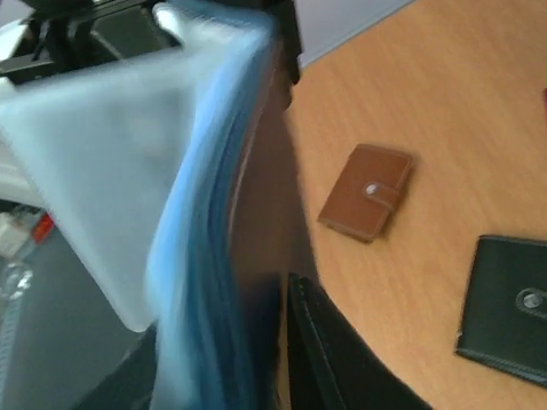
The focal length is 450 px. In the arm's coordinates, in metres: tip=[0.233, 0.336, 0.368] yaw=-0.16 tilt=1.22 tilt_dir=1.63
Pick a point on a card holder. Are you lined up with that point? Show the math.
Card holder: at (518, 315)
Spot straight below the gripper: below the picture
Gap right in the picture ~ 0.043 m
Gap up in the picture ~ 0.088 m
Picture right, in the arm's axes = (cos(yaw), sin(yaw)) = (cos(-0.16), sin(-0.16)) = (0.987, -0.159)
Picture up, in the arm's axes = (-sin(yaw), cos(yaw)) = (0.159, 0.987)
Move = gap right * picture right + gap up * picture up = 0.043 * (0.987, -0.159) + 0.088 * (0.159, 0.987) = (0.056, 0.080) m
Goal = tip + move = (0.233, 0.336) + (0.056, 0.080) = (0.289, 0.416) m
Distance to move = sqrt(0.056**2 + 0.080**2) = 0.098 m
Lined up (within 0.02 m)? 0.098 >= 0.02, so no
